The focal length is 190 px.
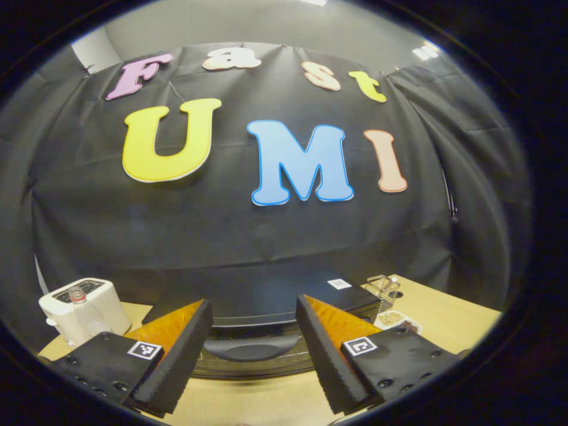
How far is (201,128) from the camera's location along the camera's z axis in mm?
495

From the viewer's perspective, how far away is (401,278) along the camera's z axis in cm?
65.5

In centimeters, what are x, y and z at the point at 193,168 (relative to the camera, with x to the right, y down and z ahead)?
(-25.4, -14.9, 48.2)

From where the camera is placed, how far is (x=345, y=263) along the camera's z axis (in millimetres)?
627

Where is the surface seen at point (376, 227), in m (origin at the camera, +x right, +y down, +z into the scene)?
(0.358, 0.060, 0.668)

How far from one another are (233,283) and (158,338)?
0.863 feet

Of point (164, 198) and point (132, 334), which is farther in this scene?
point (164, 198)

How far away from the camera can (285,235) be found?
573 mm

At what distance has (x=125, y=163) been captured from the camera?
0.415 meters

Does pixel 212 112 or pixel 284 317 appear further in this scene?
pixel 212 112

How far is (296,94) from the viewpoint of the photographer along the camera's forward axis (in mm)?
612

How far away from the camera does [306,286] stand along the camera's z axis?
0.306 m

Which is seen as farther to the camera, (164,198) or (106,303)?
(164,198)

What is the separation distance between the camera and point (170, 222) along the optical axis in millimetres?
476

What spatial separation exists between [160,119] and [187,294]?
2.028 ft

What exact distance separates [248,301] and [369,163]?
0.691 meters

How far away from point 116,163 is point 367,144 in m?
0.933
